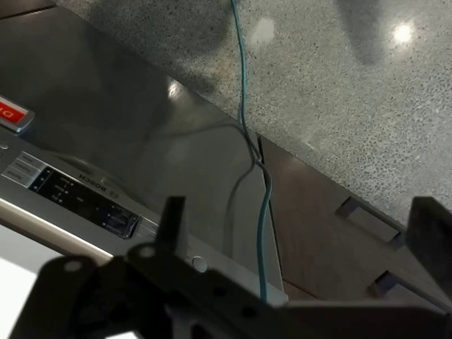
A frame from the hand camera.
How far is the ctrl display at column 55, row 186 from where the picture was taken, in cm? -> about 44.8 centimetres
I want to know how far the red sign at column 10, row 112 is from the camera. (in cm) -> about 51.2 centimetres
